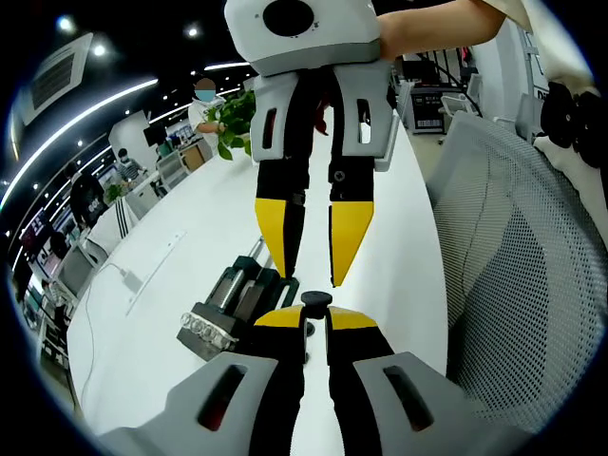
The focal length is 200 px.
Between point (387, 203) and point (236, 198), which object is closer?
point (387, 203)

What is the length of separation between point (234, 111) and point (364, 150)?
69.9cm

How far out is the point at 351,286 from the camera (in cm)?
23.2

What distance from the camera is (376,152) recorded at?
8.8cm

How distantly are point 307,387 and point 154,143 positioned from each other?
14.881 feet

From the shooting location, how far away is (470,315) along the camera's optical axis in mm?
151

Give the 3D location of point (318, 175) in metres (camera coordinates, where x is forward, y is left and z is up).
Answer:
(0.496, -0.017, 0.116)

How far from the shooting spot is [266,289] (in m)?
0.236

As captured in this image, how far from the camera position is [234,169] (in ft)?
2.574

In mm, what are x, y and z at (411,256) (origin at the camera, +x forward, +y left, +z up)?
(238, -130, -45)

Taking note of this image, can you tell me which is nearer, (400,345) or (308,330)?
(400,345)

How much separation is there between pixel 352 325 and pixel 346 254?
0.036 meters

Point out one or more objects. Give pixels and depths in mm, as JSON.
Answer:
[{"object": "stopper", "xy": [315, 300], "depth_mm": 112}]

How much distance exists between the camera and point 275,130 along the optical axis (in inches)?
4.11

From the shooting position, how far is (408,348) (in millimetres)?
152

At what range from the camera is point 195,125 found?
1130mm

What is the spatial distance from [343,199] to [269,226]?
0.144 feet

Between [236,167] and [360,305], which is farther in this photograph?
[236,167]
